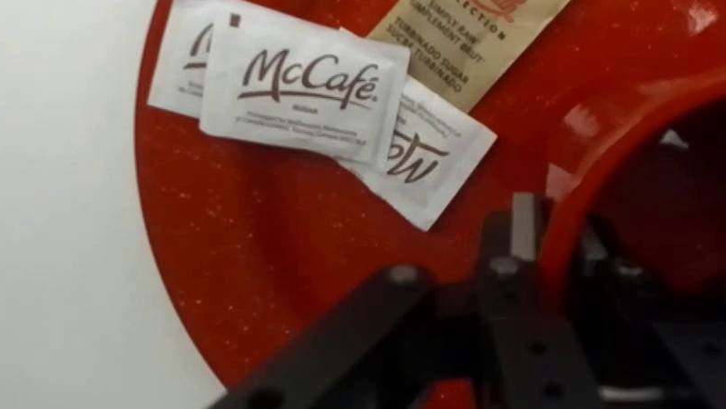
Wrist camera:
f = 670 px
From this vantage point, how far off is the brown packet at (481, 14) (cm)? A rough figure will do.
Looks like 21 centimeters.
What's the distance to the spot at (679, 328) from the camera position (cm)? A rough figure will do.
Around 10 centimeters.
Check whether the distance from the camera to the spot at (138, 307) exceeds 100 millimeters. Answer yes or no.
Yes.
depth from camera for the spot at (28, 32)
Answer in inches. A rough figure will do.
Roughly 10 inches from the viewpoint.
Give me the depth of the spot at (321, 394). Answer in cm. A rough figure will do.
About 10 centimeters.
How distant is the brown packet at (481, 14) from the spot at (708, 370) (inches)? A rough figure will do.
6 inches or so.
